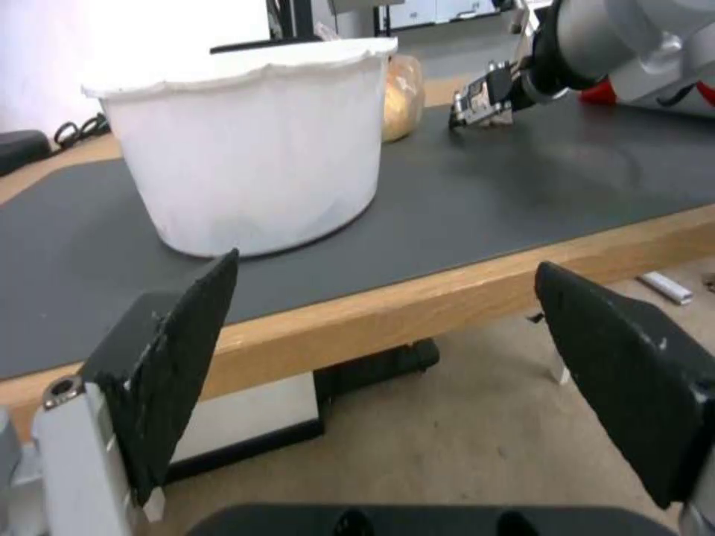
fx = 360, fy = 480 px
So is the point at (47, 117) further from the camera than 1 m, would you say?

Nope

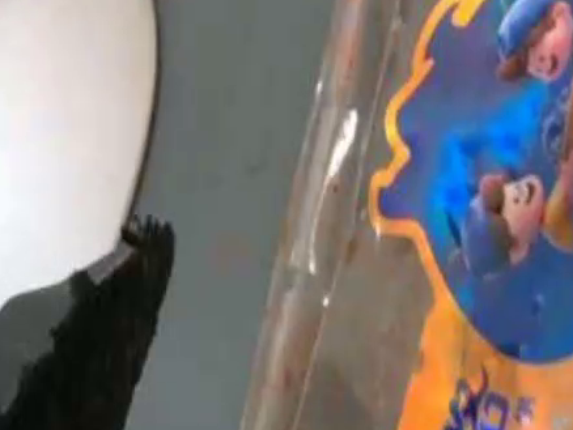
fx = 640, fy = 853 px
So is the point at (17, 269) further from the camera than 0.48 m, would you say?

Nope

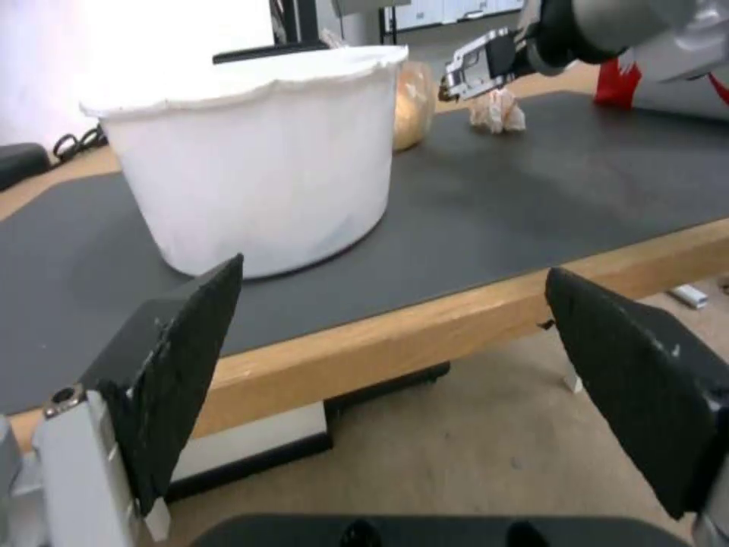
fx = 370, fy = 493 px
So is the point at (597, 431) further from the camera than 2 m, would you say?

Nope

